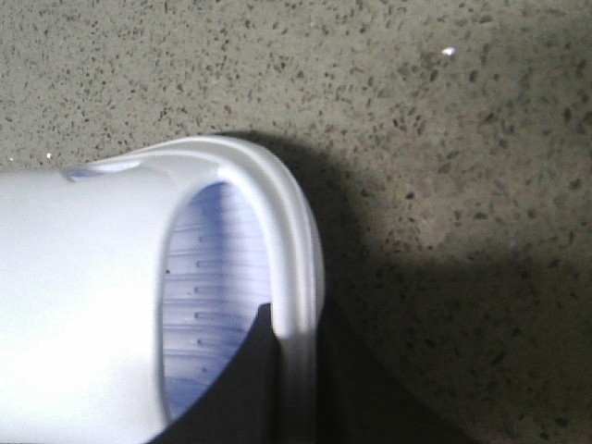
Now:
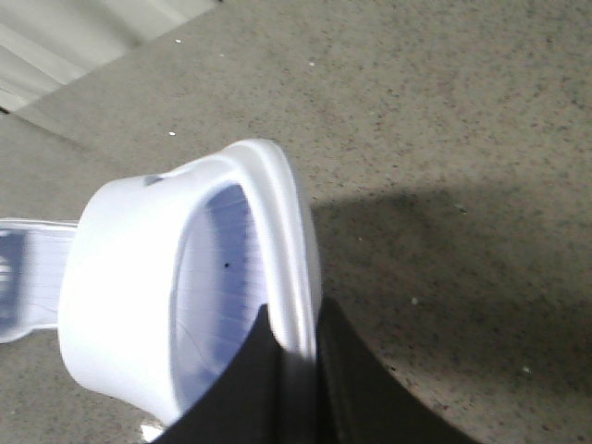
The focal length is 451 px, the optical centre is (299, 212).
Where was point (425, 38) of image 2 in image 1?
out of view
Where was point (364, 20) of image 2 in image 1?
out of view
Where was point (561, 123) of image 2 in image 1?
out of view
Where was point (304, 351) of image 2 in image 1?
moved
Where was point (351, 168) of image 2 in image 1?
out of view
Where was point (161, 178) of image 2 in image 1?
moved
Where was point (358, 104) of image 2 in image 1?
out of view
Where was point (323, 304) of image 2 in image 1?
on the gripper
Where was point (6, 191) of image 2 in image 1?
out of view
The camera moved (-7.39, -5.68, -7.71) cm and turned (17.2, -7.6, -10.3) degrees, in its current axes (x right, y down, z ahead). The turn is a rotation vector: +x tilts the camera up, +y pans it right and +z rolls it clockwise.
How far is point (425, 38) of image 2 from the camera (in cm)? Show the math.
Same point in image 1: out of view, so can't triangulate
Depth by eye ≈ 33.7 cm
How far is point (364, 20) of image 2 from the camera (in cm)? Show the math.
Same point in image 1: out of view, so can't triangulate
Depth by eye ≈ 38.5 cm
